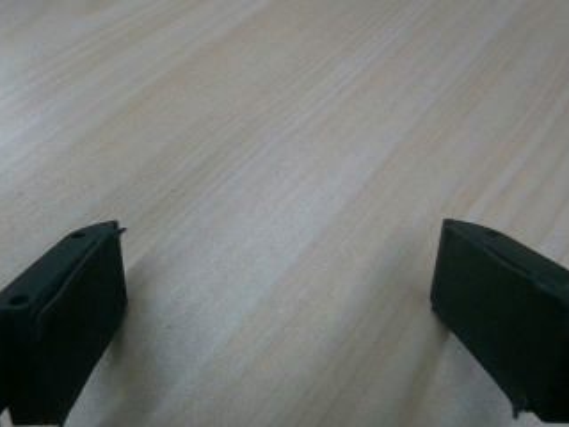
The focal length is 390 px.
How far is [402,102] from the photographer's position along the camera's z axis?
0.461ft

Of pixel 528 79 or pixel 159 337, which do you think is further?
pixel 528 79

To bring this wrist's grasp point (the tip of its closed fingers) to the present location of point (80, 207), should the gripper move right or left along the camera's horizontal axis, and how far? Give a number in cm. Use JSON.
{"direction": "left", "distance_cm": 6.0}

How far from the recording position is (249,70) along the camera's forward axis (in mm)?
143

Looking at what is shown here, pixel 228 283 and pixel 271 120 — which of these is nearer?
pixel 228 283

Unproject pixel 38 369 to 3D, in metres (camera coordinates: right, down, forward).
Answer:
(-0.039, 0.025, 0.057)

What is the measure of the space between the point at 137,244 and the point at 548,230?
4.69 inches

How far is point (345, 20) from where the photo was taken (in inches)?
6.36

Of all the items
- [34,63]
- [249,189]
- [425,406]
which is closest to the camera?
[425,406]

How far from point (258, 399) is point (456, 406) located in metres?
0.046

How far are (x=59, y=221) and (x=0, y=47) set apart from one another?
3.51 inches

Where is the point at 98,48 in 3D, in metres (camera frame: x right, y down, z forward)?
(-0.073, -0.065, 0.145)

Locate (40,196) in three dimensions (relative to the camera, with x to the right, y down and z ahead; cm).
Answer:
(-7.5, -0.5, 11.1)

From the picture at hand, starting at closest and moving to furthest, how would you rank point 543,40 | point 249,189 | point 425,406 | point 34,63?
point 425,406
point 249,189
point 34,63
point 543,40

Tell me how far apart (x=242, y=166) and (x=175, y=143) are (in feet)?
0.080

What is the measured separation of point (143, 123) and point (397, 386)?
0.109m

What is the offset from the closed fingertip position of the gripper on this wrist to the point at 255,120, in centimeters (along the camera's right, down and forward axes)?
(-0.9, -3.9, 1.8)

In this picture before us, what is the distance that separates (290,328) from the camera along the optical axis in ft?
0.324

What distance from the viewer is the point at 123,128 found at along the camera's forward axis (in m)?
0.126

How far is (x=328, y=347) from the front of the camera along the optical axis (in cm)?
9.6

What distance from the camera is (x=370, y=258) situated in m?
0.110

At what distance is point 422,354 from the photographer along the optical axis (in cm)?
9.8

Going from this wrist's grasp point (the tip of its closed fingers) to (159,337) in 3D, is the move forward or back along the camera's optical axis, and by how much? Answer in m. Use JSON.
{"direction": "back", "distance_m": 0.019}

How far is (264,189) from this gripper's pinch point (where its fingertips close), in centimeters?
1.7

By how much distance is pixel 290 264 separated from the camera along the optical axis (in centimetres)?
10.7

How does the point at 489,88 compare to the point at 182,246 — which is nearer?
the point at 182,246

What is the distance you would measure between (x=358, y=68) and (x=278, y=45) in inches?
1.27
